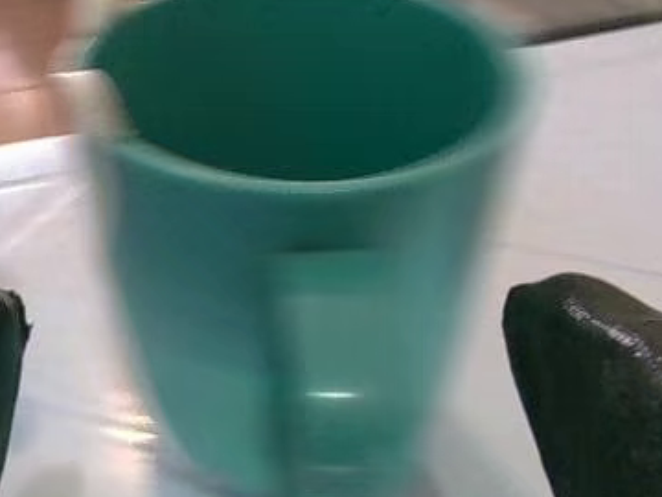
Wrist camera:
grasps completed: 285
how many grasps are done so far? 285 grasps
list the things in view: A teal cup, two dark gripper fingers, a pale glossy surface and what looks like part of a hand at the top left.
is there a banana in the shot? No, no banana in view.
Tell me: the point at (x=54, y=168) or the mug @ (x=302, y=219), which is nearer the camera? Answer in a sentence. Between the point at (x=54, y=168) and the mug @ (x=302, y=219), the one more in the foreground is the mug @ (x=302, y=219).
Does the gap between the lens and the point at (x=637, y=381) exceed 10 cm? No.
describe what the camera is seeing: A blurry close-up of a teal cup with its handle facing the camera, over a pale shiny surface, with dark gripper fingers at both sides.
